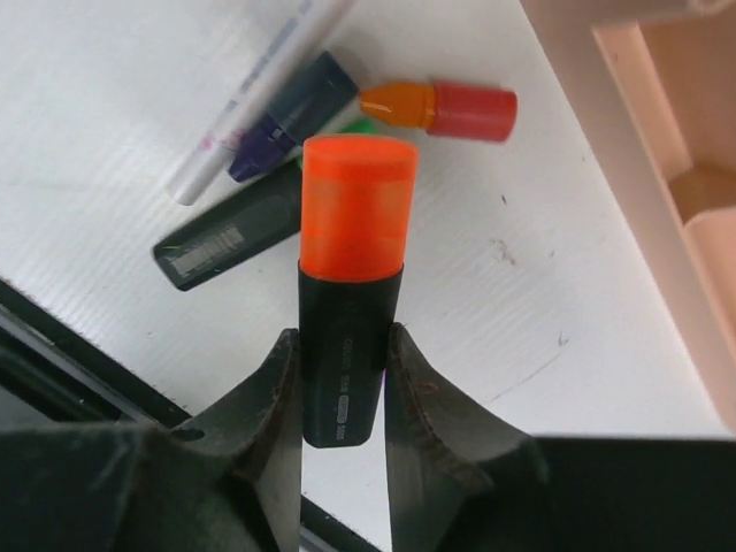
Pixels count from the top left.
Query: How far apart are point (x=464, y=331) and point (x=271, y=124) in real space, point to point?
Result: 13.1 centimeters
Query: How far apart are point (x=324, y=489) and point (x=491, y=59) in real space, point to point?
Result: 22.8 centimeters
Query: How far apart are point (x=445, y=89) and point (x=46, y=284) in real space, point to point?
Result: 18.7 centimeters
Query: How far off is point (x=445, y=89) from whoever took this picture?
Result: 18.5 centimeters
